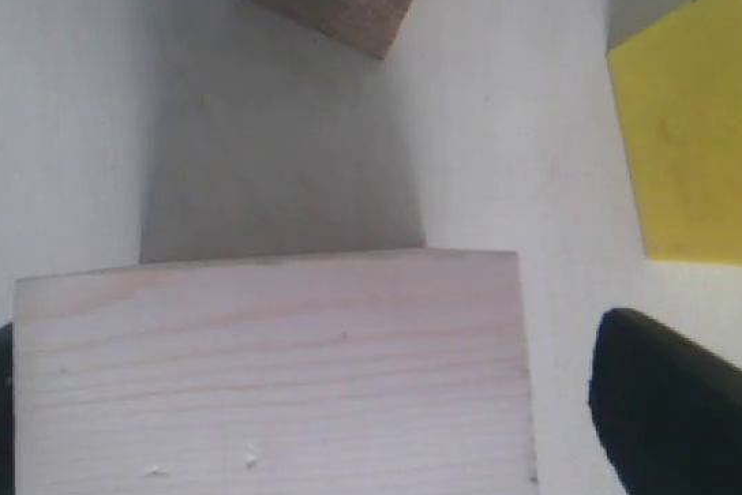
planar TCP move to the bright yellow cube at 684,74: 8.5 centimeters to the right and 4.0 centimeters up
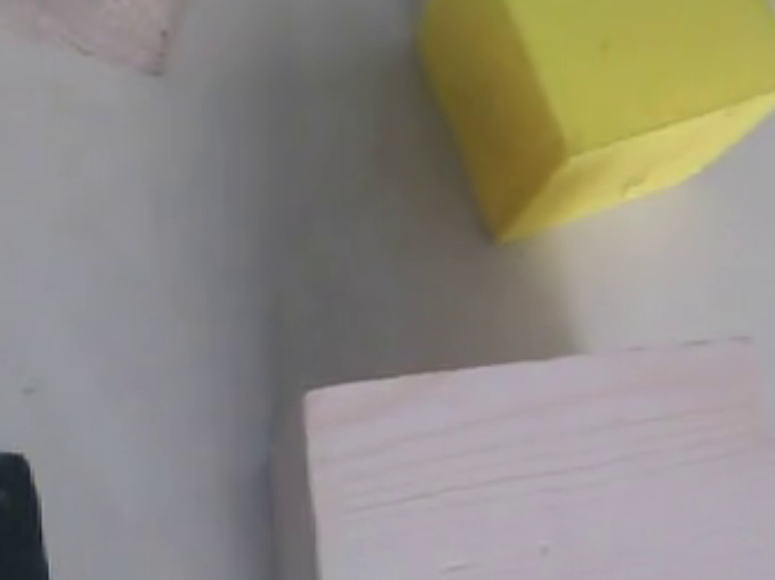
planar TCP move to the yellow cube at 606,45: 2.5 centimeters to the right and 2.1 centimeters up
